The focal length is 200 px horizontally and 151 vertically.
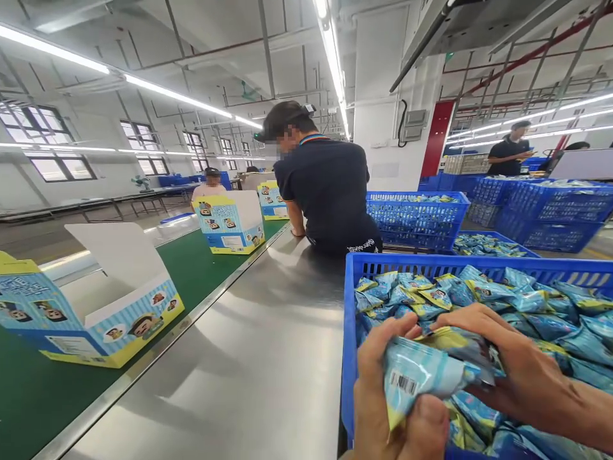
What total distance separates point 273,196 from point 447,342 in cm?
132.2

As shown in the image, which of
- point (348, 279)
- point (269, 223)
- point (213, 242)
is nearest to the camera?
point (348, 279)

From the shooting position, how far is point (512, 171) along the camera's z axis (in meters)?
2.710

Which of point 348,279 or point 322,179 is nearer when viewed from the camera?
point 348,279

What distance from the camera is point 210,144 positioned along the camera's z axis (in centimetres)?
621.4

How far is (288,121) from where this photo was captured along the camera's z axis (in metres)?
0.747

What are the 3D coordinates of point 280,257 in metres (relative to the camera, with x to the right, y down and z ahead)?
(-0.139, 0.196, 1.046)

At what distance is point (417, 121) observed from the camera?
1912 millimetres

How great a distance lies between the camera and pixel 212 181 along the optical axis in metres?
2.116

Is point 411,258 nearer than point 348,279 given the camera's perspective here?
No

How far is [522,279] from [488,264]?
7.2 cm

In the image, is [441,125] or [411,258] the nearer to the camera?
[411,258]

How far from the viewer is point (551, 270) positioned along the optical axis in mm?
541

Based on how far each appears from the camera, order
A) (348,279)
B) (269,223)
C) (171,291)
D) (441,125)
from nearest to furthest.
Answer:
(348,279) < (171,291) < (269,223) < (441,125)

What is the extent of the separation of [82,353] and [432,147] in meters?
2.867

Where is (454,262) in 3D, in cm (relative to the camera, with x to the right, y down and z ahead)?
(39.3, 11.5, 55.4)

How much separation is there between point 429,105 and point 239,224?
2.255 metres

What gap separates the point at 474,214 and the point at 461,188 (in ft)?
1.897

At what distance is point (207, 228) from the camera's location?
89.1cm

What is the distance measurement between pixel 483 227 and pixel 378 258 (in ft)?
9.588

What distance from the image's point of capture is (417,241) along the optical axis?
1.297 m

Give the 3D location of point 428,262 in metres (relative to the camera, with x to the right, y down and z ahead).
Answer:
(0.330, 0.117, 0.562)

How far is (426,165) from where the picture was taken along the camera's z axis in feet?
7.299
